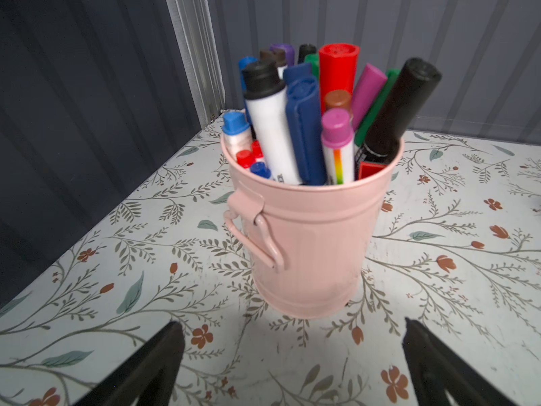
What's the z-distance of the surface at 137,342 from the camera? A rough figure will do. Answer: 16 centimeters.
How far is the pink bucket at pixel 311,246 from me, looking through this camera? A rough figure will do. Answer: 11 centimeters.
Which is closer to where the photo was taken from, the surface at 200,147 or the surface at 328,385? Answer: The surface at 328,385.
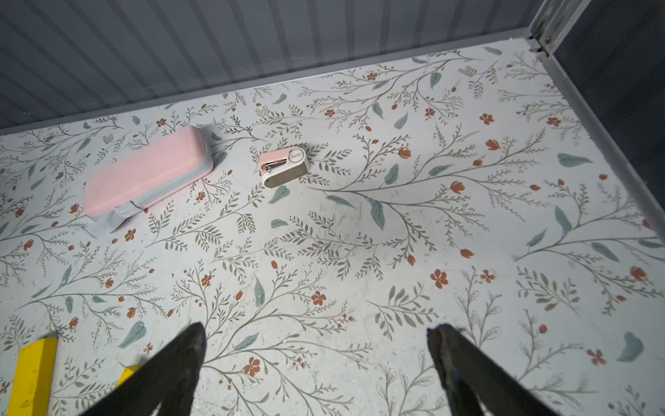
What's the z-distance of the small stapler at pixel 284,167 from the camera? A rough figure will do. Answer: 29 centimeters.
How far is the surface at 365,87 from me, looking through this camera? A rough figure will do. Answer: 36 centimeters.
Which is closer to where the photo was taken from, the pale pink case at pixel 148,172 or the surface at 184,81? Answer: The pale pink case at pixel 148,172.
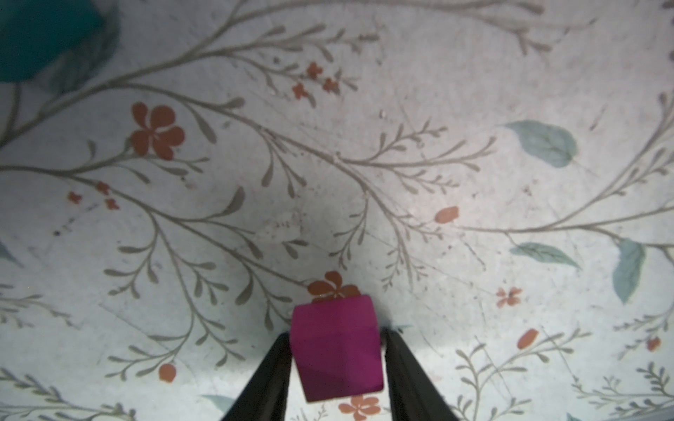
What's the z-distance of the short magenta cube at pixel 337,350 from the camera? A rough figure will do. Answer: 8 centimeters.
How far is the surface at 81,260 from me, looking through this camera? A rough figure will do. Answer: 8 centimeters.
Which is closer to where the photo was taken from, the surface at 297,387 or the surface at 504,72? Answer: The surface at 504,72.
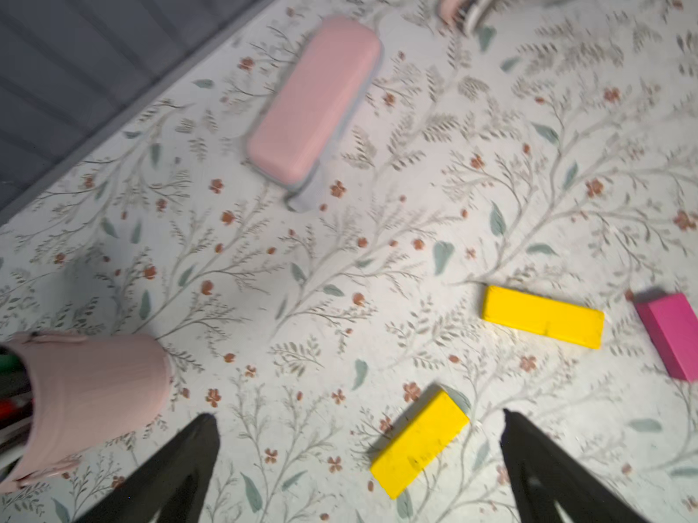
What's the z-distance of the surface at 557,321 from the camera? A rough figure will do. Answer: 24 centimeters.
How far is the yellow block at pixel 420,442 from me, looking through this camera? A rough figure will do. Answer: 24 centimeters.
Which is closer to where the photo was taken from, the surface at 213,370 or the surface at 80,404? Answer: The surface at 80,404.
